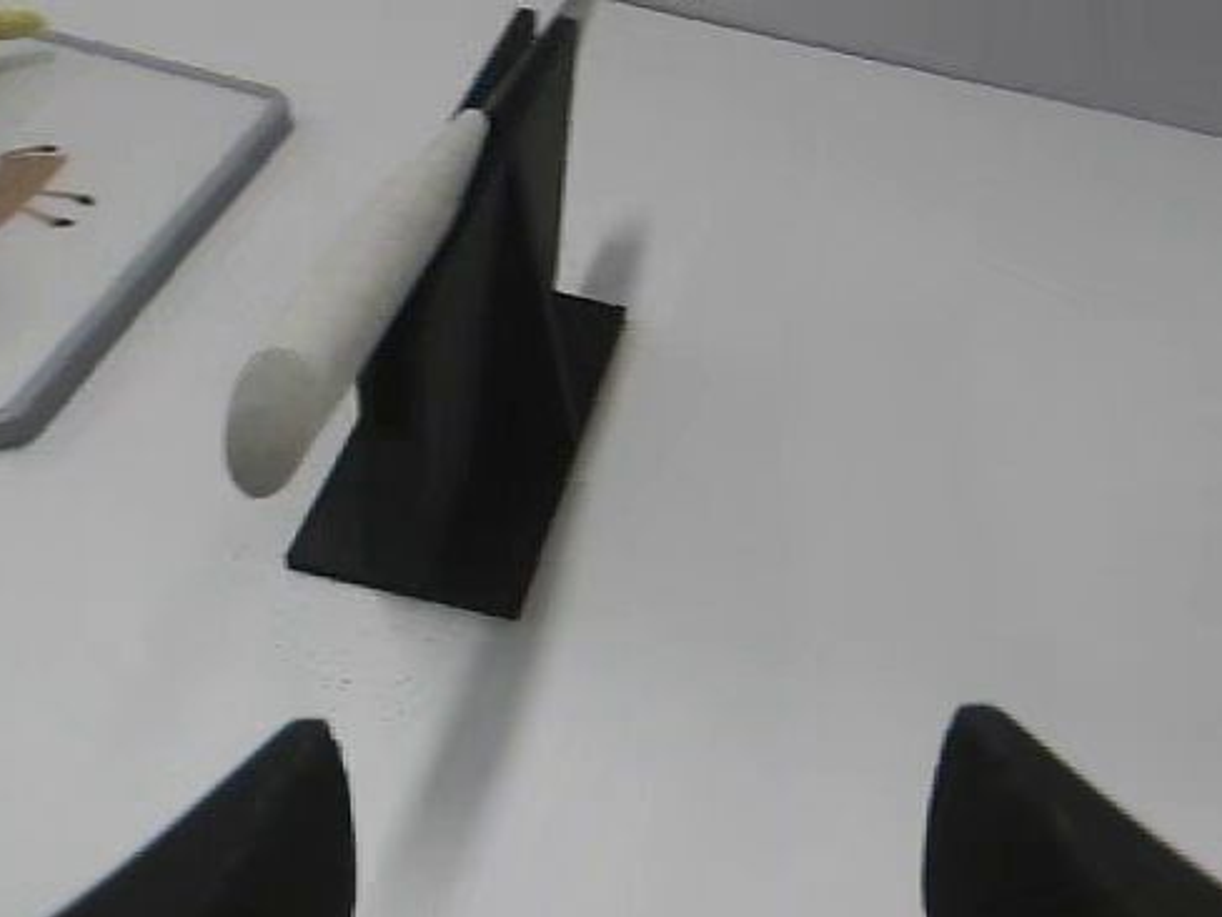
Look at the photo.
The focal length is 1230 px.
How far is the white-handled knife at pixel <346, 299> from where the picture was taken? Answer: 26.8 centimeters
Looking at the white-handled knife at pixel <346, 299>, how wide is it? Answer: 2.1 centimeters
